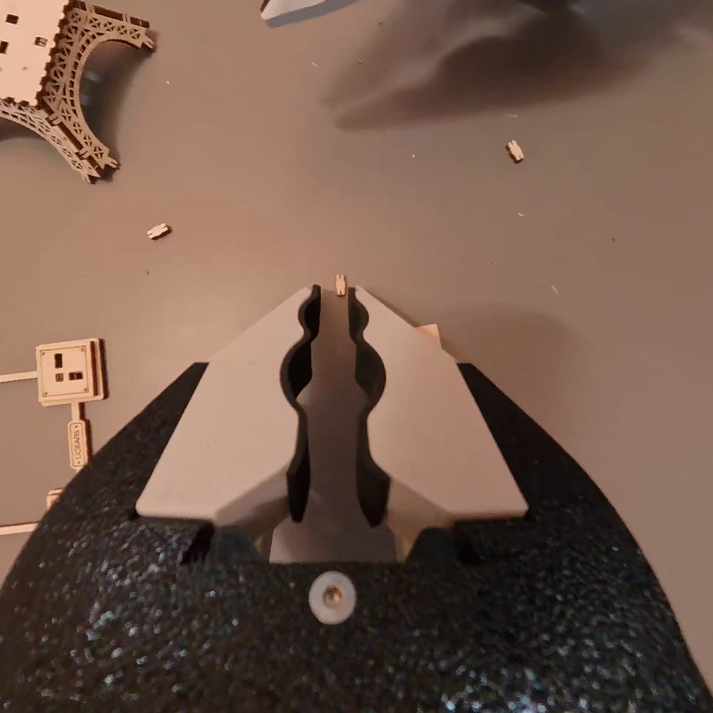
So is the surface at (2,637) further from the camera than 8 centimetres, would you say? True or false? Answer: false
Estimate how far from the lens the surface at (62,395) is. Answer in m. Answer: 0.150
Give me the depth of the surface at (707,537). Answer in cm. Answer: 16.3
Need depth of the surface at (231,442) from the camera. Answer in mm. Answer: 76
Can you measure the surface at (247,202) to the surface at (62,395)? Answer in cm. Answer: 10.8
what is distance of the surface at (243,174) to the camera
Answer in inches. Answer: 6.2
